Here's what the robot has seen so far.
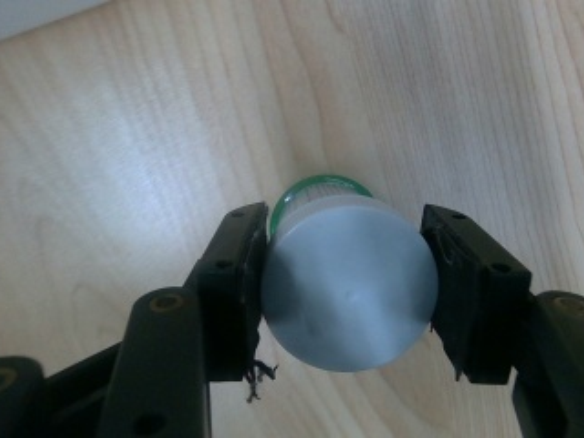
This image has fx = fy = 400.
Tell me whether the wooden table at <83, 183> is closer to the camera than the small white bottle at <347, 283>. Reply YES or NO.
NO.

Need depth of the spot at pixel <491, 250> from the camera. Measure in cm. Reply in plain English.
The spot at pixel <491, 250> has a depth from the camera of 7.6 cm.

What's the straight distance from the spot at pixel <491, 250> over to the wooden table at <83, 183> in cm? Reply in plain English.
The estimated distance from the wooden table at <83, 183> to the spot at pixel <491, 250> is 14.2 cm.

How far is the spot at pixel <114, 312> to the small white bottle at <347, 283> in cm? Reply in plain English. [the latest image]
The real-world distance between the spot at pixel <114, 312> and the small white bottle at <347, 283> is approximately 12.5 cm.

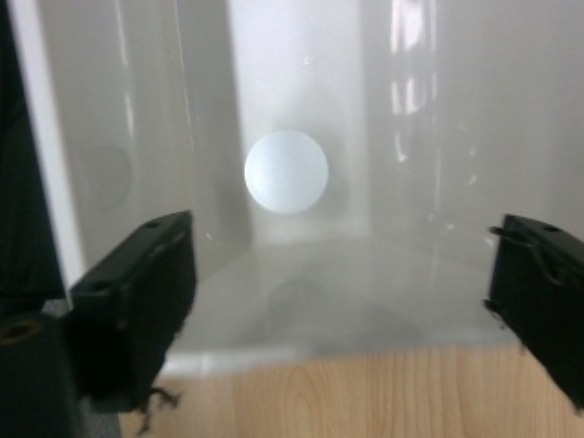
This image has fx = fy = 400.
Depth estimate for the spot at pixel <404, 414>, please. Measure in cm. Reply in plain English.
The camera is separated from the spot at pixel <404, 414> by 28.2 cm.

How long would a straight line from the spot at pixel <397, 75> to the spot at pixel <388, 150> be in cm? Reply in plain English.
The vector from the spot at pixel <397, 75> to the spot at pixel <388, 150> has a length of 4.5 cm.

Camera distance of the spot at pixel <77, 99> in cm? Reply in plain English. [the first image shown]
The picture puts the spot at pixel <77, 99> at a depth of 14.5 cm.

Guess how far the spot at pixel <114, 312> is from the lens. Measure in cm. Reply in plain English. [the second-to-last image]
By my estimate, the spot at pixel <114, 312> is 16.7 cm from the camera.

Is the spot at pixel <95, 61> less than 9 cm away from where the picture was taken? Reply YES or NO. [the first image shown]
NO.

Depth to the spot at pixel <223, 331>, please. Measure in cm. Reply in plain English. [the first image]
Relative to the camera, the spot at pixel <223, 331> sits at a depth of 7.5 cm.

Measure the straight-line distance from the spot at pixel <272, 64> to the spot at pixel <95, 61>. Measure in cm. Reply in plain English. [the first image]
Measured in 3D, the distance from the spot at pixel <272, 64> to the spot at pixel <95, 61> is 6.2 cm.

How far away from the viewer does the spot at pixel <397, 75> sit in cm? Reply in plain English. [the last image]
Looking through the camera, the spot at pixel <397, 75> is about 23.9 cm away.

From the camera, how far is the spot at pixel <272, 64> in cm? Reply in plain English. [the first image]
Relative to the camera, the spot at pixel <272, 64> sits at a depth of 14.4 cm.

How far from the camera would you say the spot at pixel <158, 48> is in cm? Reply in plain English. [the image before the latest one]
Along the camera's viewing axis, the spot at pixel <158, 48> is 14.1 cm out.

